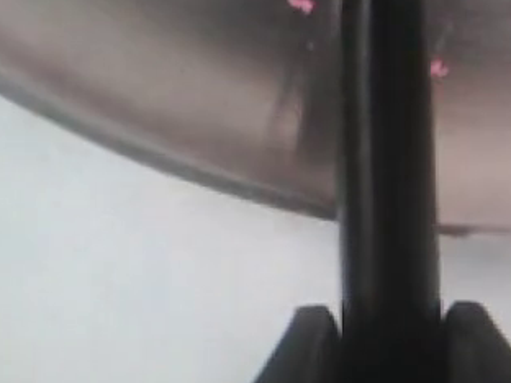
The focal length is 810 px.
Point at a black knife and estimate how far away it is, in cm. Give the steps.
Pixel: (388, 118)
Edge pixels: (341, 236), (436, 233)
Size in pixels = sqrt((436 - 341)**2 + (236 - 233)**2) = 95 px
Physical size ~ 1.4 cm
Depth = focal length * physical size / size in pixels = 810 * 1.4 / 95 = 11.9 cm
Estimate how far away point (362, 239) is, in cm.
11.2
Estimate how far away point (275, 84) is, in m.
0.136
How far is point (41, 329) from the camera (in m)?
0.167
